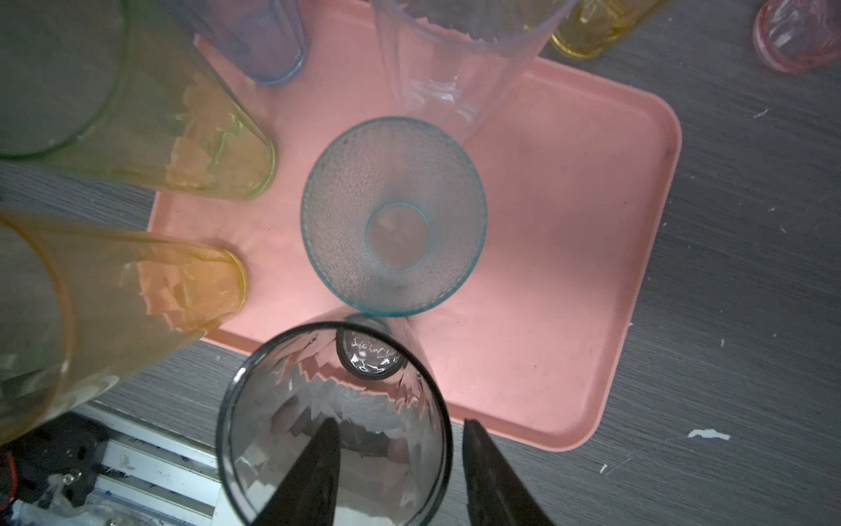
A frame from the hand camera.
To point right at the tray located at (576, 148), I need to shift 14.2 centimeters right and 6.0 centimeters up.
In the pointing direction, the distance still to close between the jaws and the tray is 18.7 centimeters.
